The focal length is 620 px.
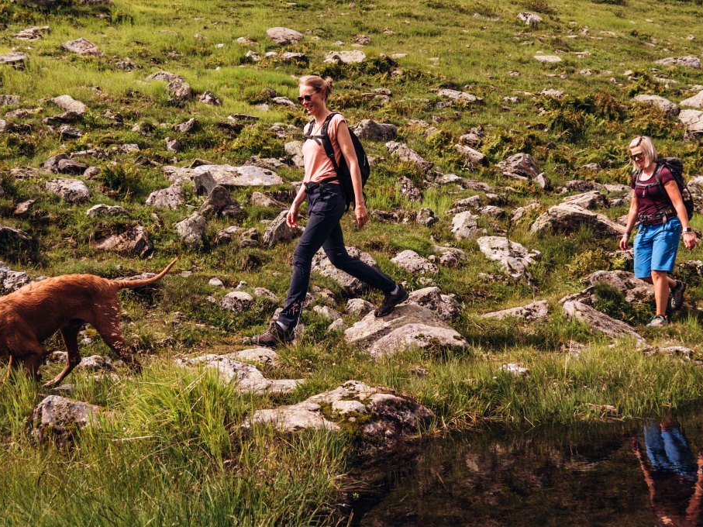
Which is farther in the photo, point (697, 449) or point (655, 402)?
point (655, 402)

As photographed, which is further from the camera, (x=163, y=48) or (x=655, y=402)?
(x=163, y=48)

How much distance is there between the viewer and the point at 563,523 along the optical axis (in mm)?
3298

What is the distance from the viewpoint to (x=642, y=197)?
8859 mm

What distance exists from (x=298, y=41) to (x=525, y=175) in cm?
1406

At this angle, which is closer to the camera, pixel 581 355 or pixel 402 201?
pixel 581 355

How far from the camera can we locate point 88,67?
19.2 metres

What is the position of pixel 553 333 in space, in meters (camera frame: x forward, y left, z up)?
(8.29, -2.65, -0.92)

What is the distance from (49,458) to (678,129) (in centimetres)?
1971

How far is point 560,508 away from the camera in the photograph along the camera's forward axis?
3.48 metres

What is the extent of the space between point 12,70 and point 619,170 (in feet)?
54.7

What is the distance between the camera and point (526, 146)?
656 inches

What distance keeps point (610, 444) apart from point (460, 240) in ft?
24.5

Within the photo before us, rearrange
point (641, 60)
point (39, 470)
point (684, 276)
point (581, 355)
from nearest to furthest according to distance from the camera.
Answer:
point (39, 470), point (581, 355), point (684, 276), point (641, 60)

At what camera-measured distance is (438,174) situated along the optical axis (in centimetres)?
1483

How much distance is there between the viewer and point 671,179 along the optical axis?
8.48 m

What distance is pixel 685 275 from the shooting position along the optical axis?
10.7 metres

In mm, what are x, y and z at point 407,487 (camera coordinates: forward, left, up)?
(3979, -353, -1428)

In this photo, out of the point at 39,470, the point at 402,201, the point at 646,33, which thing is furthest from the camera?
the point at 646,33

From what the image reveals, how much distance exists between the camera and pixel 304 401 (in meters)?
5.15

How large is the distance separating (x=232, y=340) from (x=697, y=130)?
16.7 metres

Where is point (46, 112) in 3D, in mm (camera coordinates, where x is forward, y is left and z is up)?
(15006, 7430, 3674)

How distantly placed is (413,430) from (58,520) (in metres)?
2.64
